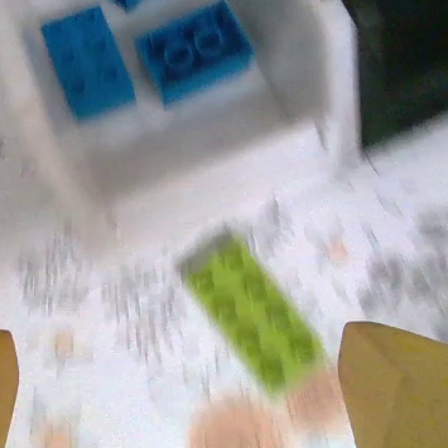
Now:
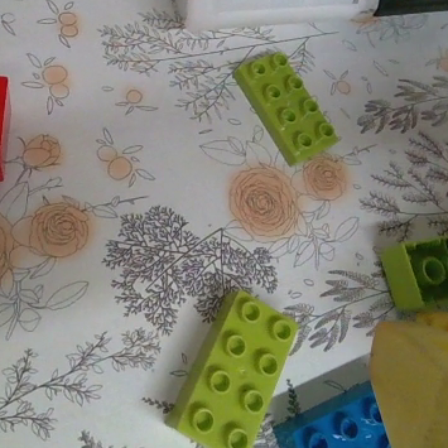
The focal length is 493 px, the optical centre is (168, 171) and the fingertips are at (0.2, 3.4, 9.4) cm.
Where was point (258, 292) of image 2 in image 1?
out of view
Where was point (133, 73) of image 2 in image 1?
[59, 315]
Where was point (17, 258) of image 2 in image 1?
out of view
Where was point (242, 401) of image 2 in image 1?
out of view
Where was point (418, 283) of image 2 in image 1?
out of view
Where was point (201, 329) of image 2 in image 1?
out of view
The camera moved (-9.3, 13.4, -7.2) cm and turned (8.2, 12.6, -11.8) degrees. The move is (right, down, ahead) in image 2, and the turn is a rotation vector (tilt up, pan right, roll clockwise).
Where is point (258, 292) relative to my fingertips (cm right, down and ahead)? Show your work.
Same point in image 1: out of view, so can't triangulate
Estimated depth ≈ 24.1 cm
Right of the camera = (x − centre x) × depth / focal length = (258 − 168) × 24.1 / 493 = 4.4 cm
Down from the camera = (y − centre y) × depth / focal length = (292 − 171) × 24.1 / 493 = 5.9 cm
Offset = (right, down, depth) − fingertips = (4.4, 5.9, 24.1) − (0.2, 3.4, 9.4) = (4.2, 2.5, 14.7) cm
If I closed now, would that point be between the fingertips? no
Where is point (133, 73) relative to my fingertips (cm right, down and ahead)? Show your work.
Same point in image 1: (59, 315)
Lens distortion: small
Without the rotation = (59, 315) rotated by (-8.2, -12.6, 11.8) degrees = (-112, 370)
Disparity in y = 370 − 73 = 297 px
Pixels from centre = 370 − 171 = 199 px
Depth = (focal length × move down − pixels from centre × move ahead) / disparity = (493 × 13.4 − 199 × (-7.2)) / 297 = (6606.2 − (-1432.8)) / 297 = 8039 / 297 = 27.1 cm
Right of the camera = (x − centre x) × depth / focal length = (133 − 168) × 27.1 / 493 = -1.9 cm
Down from the camera = (y − centre y) × depth / focal length = (73 − 171) × 27.1 / 493 = -5.4 cm
Offset = (right, down, depth) − fingertips = (-1.9, -5.4, 27.1) − (0.2, 3.4, 9.4) = (-2.1, -8.8, 17.7) cm
If I closed now, would that point be between the fingertips? no
